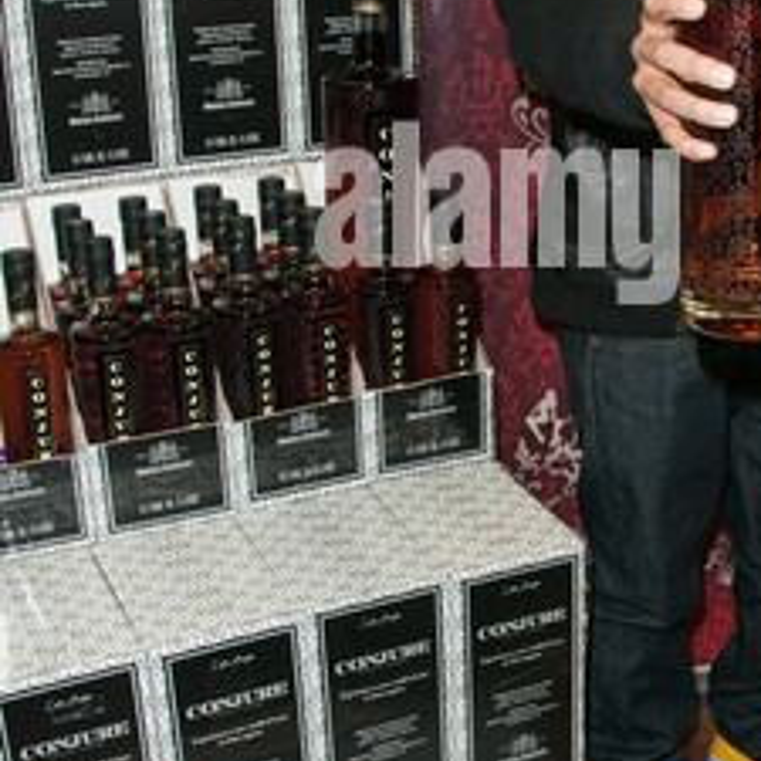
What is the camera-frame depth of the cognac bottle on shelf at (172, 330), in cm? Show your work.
Edges: (166, 227), (180, 428)
Physical span parallel to the image plane ≈ 22.2 cm
Span in the image = √((180 − 166)² + (428 − 227)²) = 201 px
Focal length ≈ 1550 px
Distance = focal length × physical span ÷ span in the image = 1550 × 22.2 ÷ 201 = 171.2 cm
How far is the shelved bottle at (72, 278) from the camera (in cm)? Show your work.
Edges: (75, 216), (68, 344)
Physical span parallel to the image plane ≈ 13.9 cm
Span in the image = √((75 − 68)² + (344 − 216)²) = 128 px
Distance = focal length × physical span ÷ span in the image = 1550 × 13.9 ÷ 128 = 168.3 cm
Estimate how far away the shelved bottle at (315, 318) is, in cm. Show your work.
Edges: (311, 208), (318, 404)
Physical span parallel to the image plane ≈ 22.6 cm
Span in the image = √((318 − 311)² + (404 − 208)²) = 196 px
Distance = focal length × physical span ÷ span in the image = 1550 × 22.6 ÷ 196 = 178.7 cm
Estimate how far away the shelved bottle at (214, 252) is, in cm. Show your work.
Edges: (209, 187), (209, 304)
Physical span parallel to the image plane ≈ 13.3 cm
Span in the image = 304 − 187 = 117 px
Distance = focal length × physical span ÷ span in the image = 1550 × 13.3 ÷ 117 = 176.2 cm
